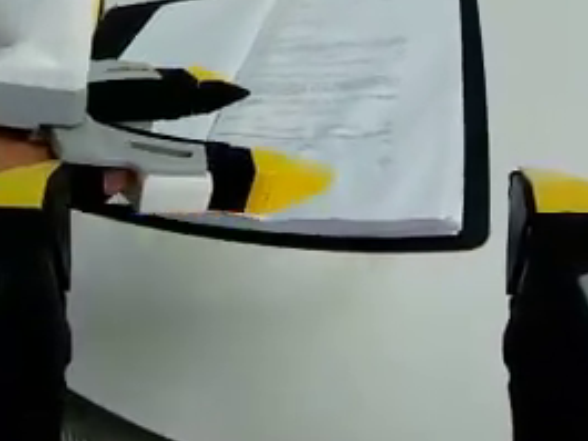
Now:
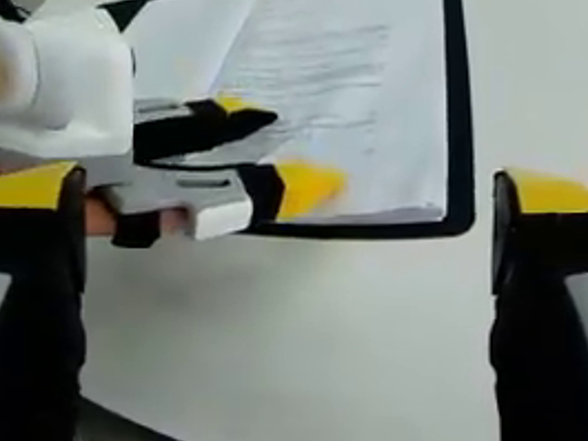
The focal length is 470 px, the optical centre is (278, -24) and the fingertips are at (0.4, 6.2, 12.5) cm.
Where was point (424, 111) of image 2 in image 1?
[440, 123]
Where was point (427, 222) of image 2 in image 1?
[443, 236]
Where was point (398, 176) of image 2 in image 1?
[414, 187]
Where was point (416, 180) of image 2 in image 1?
[432, 192]
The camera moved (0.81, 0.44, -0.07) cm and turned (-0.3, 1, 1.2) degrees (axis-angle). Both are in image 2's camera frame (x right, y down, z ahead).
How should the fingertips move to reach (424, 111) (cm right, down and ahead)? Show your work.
Same point in image 1: (440, 123)
Lens distortion: too large to triangulate
Depth ~ 27.4 cm
Right of the camera ~ 9.1 cm
Down from the camera ~ 8.5 cm
From the fingertips = (right, down, depth) - fingertips = (9.1, 8.5, 27.4) - (0.4, 6.2, 12.5) = (8.7, 2.3, 14.9) cm
Would closing now pinch that exact spot? no
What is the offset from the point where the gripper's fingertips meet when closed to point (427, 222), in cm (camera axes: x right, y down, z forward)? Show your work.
Same point in image 1: (443, 236)
Lens distortion: too large to triangulate
Depth ~ 21.6 cm
Right of the camera ~ 7.9 cm
Down from the camera ~ 13.1 cm
From the fingertips = (right, down, depth) - fingertips = (7.9, 13.1, 21.6) - (0.4, 6.2, 12.5) = (7.5, 6.9, 9.1) cm
Would closing now pinch that exact spot? no
